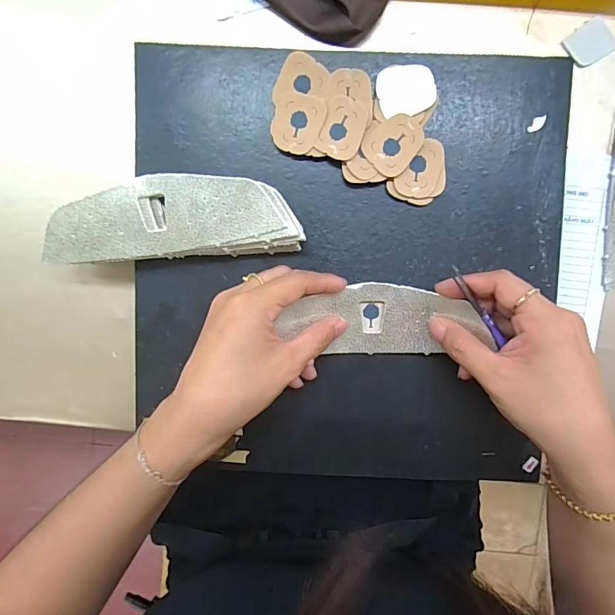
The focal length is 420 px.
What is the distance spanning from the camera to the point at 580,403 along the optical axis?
0.747 feet

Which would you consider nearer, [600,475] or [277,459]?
[600,475]

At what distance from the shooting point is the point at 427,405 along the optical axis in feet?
1.022

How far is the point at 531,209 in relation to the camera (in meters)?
0.293

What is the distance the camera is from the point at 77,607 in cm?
26.8

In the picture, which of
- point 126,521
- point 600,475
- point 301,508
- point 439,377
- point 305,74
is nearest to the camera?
point 600,475

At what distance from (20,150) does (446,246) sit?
32.4cm

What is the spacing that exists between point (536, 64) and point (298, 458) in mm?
327

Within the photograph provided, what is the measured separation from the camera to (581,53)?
0.299m

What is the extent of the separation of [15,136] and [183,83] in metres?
0.138

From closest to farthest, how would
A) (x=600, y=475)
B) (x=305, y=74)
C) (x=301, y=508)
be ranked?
(x=600, y=475)
(x=305, y=74)
(x=301, y=508)

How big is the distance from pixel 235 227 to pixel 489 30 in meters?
0.233

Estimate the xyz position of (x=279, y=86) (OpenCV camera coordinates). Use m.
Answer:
(-0.019, -0.149, 0.281)

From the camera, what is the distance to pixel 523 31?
299mm

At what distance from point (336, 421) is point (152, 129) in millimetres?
249

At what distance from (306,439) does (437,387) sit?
107mm

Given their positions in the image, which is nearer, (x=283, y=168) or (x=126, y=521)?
(x=126, y=521)

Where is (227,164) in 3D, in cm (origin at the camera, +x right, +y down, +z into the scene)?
(-5.6, -10.1, 29.3)

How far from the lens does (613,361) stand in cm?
33.2

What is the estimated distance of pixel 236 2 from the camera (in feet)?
0.986

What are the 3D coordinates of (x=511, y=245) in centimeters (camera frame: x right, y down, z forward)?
(14.5, -4.4, 29.6)

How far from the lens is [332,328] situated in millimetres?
280

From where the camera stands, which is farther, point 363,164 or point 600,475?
point 363,164
